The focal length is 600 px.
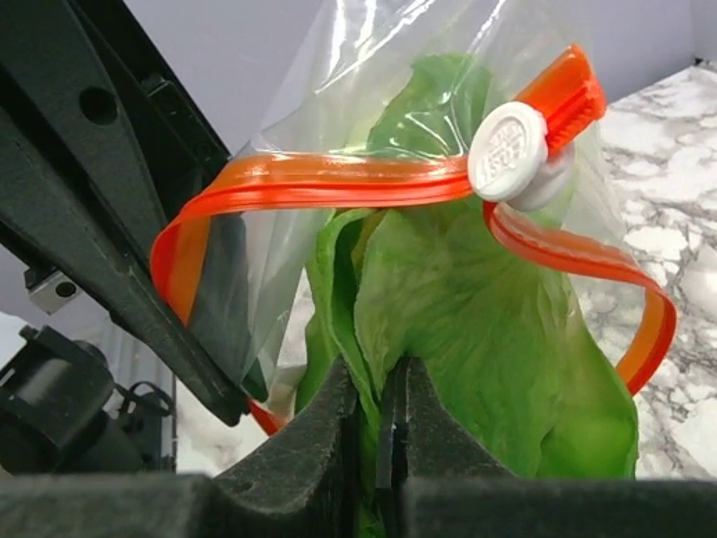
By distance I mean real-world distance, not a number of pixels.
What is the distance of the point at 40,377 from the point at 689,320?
46.2 cm

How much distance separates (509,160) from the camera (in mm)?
98

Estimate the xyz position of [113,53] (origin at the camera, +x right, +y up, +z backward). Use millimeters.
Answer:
(-65, 58, -169)

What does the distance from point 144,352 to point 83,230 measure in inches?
21.70

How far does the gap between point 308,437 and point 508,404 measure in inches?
2.59

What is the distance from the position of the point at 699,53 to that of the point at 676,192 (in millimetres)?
344

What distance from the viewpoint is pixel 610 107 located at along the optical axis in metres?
0.719

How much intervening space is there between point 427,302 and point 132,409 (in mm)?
515

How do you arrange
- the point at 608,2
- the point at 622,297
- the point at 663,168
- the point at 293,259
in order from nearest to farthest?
the point at 293,259 → the point at 622,297 → the point at 663,168 → the point at 608,2

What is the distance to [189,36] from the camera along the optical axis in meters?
0.630

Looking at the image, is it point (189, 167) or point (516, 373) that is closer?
point (516, 373)

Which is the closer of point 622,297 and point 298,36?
point 622,297

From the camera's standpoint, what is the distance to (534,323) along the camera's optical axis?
14.0 cm

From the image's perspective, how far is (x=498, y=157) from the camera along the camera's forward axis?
10.0 centimetres

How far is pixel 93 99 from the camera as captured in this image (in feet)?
0.497

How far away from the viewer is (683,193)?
538 mm

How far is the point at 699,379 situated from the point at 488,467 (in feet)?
1.218

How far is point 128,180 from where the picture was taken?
0.150m

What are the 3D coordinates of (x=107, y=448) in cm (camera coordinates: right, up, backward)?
(-19.0, -13.8, -46.9)

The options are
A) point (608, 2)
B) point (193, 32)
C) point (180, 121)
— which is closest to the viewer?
point (180, 121)

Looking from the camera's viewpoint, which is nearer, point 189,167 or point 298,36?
point 189,167

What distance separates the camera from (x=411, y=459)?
0.081 metres

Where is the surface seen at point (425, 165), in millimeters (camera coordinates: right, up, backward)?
(13, 20, -116)
